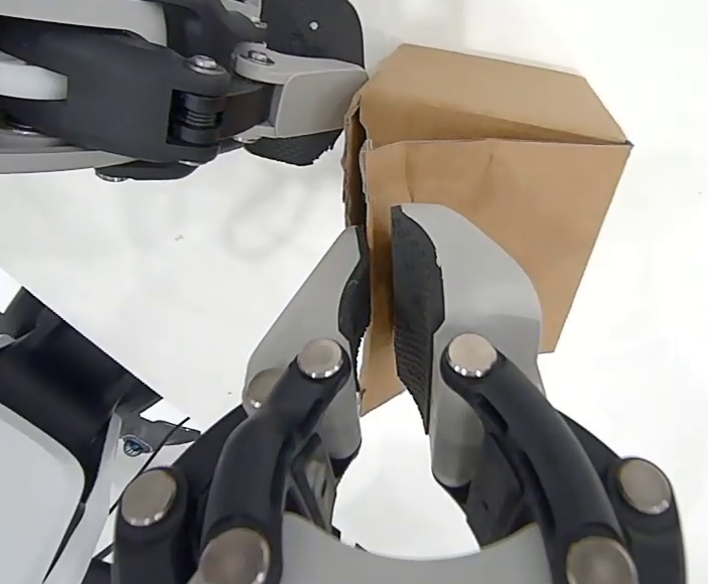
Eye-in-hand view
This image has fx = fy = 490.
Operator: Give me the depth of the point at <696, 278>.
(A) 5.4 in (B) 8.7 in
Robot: B
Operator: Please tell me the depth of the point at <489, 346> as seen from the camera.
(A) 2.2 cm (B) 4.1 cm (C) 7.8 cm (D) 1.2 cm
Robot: C
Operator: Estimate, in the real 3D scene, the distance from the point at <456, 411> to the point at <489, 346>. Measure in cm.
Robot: 1.2 cm
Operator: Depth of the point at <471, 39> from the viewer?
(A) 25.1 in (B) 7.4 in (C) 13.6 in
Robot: B
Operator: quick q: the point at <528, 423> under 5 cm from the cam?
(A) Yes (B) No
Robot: B
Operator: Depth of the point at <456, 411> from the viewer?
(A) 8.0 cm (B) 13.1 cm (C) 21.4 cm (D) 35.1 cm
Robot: A
